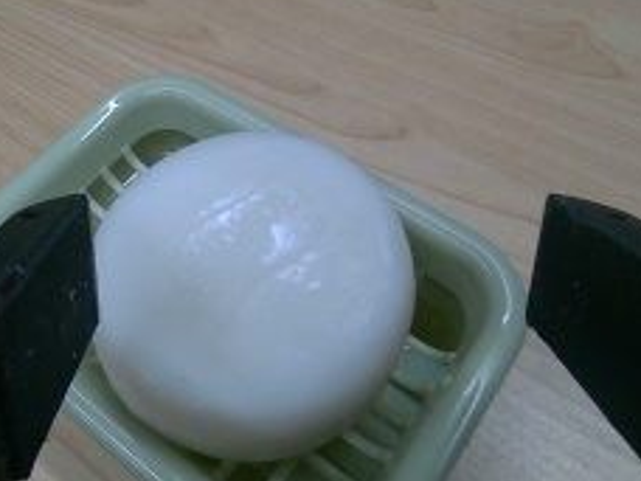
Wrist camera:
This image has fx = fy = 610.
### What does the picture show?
A smooth, rounded white object that looks like a bar of soap sits in a pale green slatted dish between two dark gripper fingers.

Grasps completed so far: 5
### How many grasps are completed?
5 grasps

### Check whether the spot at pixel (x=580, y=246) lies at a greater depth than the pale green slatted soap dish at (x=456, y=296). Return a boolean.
false

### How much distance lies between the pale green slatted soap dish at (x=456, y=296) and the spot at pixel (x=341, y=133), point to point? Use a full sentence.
The distance of the pale green slatted soap dish at (x=456, y=296) from the spot at pixel (x=341, y=133) is about 0.075 meters.

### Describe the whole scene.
A pale green dish with a slatted bottom rests on a light wood-grain surface, holding a shiny, rounded white object that looks like soap. Two black gripper fingers come in from the left and right edges.

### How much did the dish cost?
Can't tell from the photo.

